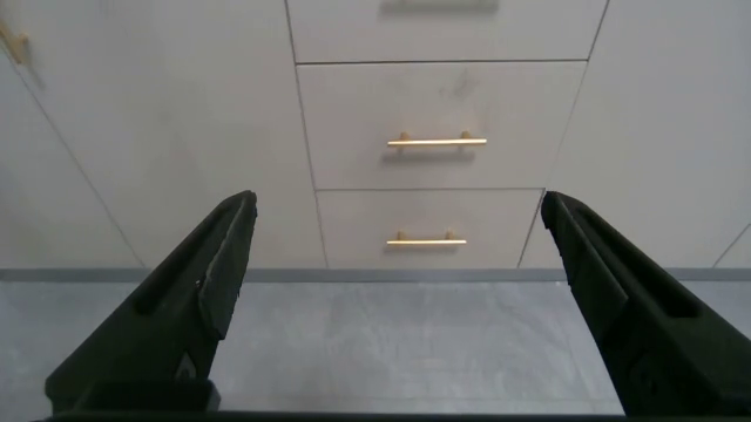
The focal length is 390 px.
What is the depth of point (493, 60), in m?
0.545
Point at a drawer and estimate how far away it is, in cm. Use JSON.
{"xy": [505, 101], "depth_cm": 58.8}
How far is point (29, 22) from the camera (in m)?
0.515
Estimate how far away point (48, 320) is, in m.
0.831
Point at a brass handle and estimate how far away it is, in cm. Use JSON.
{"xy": [400, 142], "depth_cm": 62.9}
